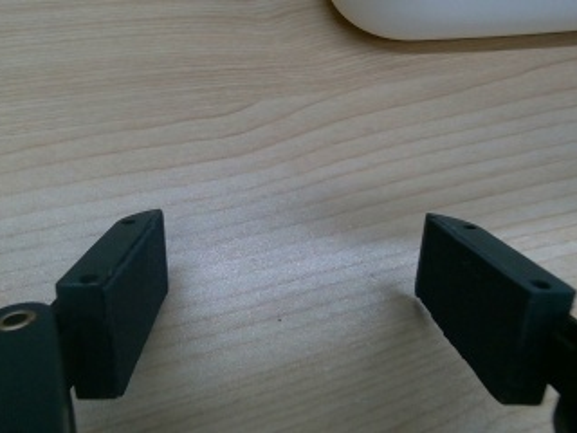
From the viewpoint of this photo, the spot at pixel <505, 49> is 17.0 centimetres away.
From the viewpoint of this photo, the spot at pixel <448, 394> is 9.8 centimetres away.
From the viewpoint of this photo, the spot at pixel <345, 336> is 10.2 centimetres away.
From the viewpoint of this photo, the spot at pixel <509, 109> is 15.2 centimetres away.
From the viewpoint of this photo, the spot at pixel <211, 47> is 15.2 centimetres away.
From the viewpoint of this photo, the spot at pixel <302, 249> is 11.3 centimetres away.
